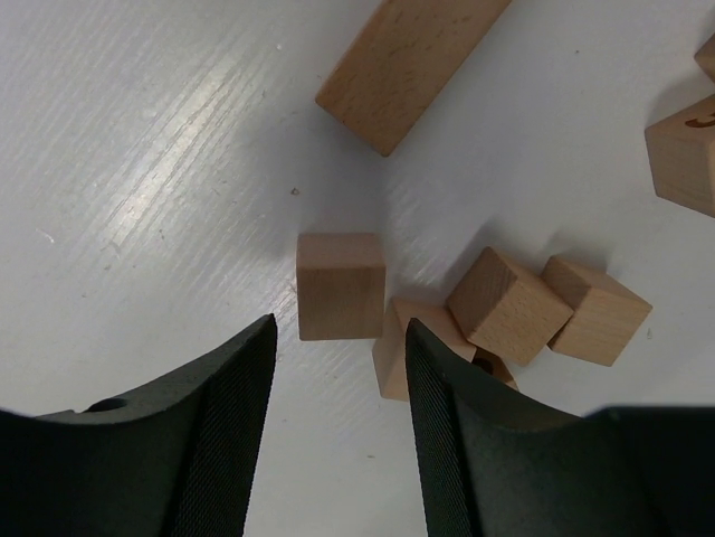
**depth of the point at (x=464, y=291)
(Unit: cm)**
17.8

**I'd like the distance from the camera to the point at (x=360, y=271). (Unit: cm)**
14.1

**So how far away from us is the point at (x=508, y=393) in this picture? (Unit: cm)**
8.3

**Of the point at (x=167, y=179) and the point at (x=466, y=449), which sits deeper in the scene?**
point at (x=167, y=179)

**Estimate how far the point at (x=508, y=393) lies from the point at (x=360, y=271) in the physical scene. (Unit: cm)**
6.8

**Camera distance of the point at (x=532, y=215)? (Unit: cm)**
17.4

**Give me the depth of the point at (x=661, y=357). (Unit: cm)**
21.4

